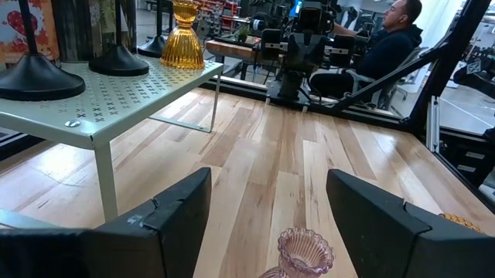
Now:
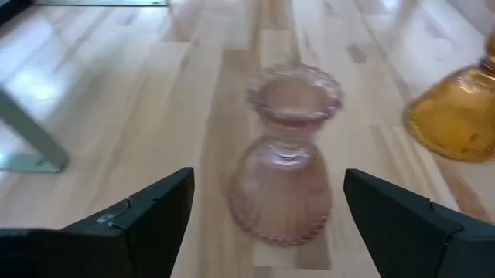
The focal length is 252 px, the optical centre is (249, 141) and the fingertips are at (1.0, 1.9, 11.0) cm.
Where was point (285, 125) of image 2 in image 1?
[297, 270]
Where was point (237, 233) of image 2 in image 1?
out of view
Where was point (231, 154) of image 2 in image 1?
[245, 272]
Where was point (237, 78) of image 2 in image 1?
[256, 207]
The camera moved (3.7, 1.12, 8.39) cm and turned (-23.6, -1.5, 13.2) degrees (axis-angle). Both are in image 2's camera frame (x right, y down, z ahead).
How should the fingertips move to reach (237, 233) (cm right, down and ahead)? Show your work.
In image 1: out of view, so can't triangulate
Depth by eye ≈ 17.9 cm
Right of the camera = (x - centre x) * depth / focal length = (237 - 249) * 17.9 / 252 = -0.9 cm
Down from the camera = (y - centre y) * depth / focal length = (233 - 141) * 17.9 / 252 = 6.5 cm
From the fingertips = (right, down, depth) - fingertips = (-0.9, 6.5, 17.9) - (1.0, 1.9, 11.0) = (-1.9, 4.6, 6.9) cm
If I closed now, would that point be between the fingertips? no
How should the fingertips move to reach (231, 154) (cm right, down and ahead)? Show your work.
In image 1: (245, 272)
Lens distortion: small
Corrected for the turn = (245, 272) rotated by (23.6, 1.5, -13.2) degrees = (267, 156)
Shift in x = 267 - 231 = 36 px
Pixels from centre = 267 - 249 = 18 px
Depth = (focal length * move right - pixels from centre * move ahead) / shift = (252 * 3.7 - 18 * 8.39) / 36 = (932.4 - 151.02) / 36 = 781.38 / 36 = 21.7 cm
Right of the camera = (x - centre x) * depth / focal length = (231 - 249) * 21.7 / 252 = -1.5 cm
Down from the camera = (y - centre y) * depth / focal length = (154 - 141) * 21.7 / 252 = 1.1 cm
From the fingertips = (right, down, depth) - fingertips = (-1.5, 1.1, 21.7) - (1.0, 1.9, 11.0) = (-2.5, -0.8, 10.7) cm
If I closed now, would that point be between the fingertips? no
